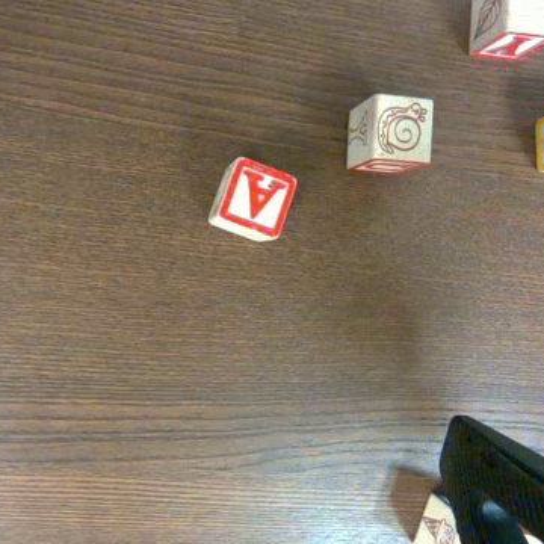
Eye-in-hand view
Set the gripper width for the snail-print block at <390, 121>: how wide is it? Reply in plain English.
roughly 38 millimeters
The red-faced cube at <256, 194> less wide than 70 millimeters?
Yep.
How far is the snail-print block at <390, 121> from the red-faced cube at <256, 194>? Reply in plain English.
They're about 75 millimeters apart.
